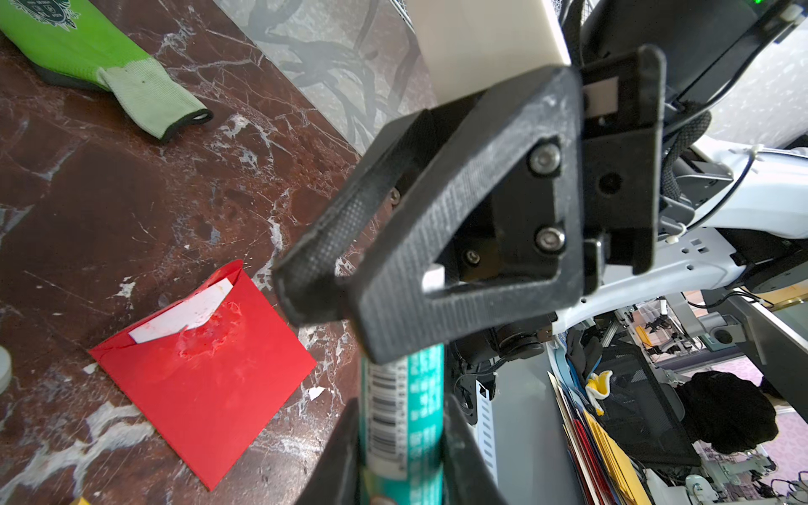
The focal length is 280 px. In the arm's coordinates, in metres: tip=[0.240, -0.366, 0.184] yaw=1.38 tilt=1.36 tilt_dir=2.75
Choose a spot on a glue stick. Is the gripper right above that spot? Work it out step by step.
Glue stick: at (402, 410)
Going straight down, the gripper lands at: (221, 487)
Error right in the picture ≈ -0.023 m (measured parallel to the ground, though from here the point appears right of the landing spot)
Error up in the picture ≈ -0.012 m (measured parallel to the ground, though from here the point appears above the landing spot)
Picture right, in the arm's axes = (cos(yaw), sin(yaw)) = (cos(1.38), sin(1.38)) = (0.190, 0.982)
Picture up, in the arm's axes = (-sin(yaw), cos(yaw)) = (-0.982, 0.190)
Move = error right × picture right + error up × picture up = -0.023 × (0.190, 0.982) + (-0.012) × (-0.982, 0.190) = (0.007, -0.025) m
New position = tip + move = (0.240, -0.366) + (0.007, -0.025) = (0.247, -0.391) m
Length of the move = √(0.007² + (-0.025)²) = 0.026 m
Lined up (within 0.02 m)? 0.026 ≥ 0.02, so no
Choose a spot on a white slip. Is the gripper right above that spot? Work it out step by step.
White slip: at (182, 316)
Going straight down, the gripper lands at: (221, 487)
Error right in the picture ≈ -0.070 m
Error up in the picture ≈ 0.086 m
Picture right, in the arm's axes = (cos(yaw), sin(yaw)) = (cos(1.38), sin(1.38)) = (0.190, 0.982)
Picture up, in the arm's axes = (-sin(yaw), cos(yaw)) = (-0.982, 0.190)
Move = error right × picture right + error up × picture up = -0.070 × (0.190, 0.982) + 0.086 × (-0.982, 0.190) = (-0.098, -0.052) m
New position = tip + move = (0.240, -0.366) + (-0.098, -0.052) = (0.142, -0.418) m
Length of the move = √((-0.098)² + (-0.052)²) = 0.111 m
Lined up (within 0.02 m)? 0.111 ≥ 0.02, so no
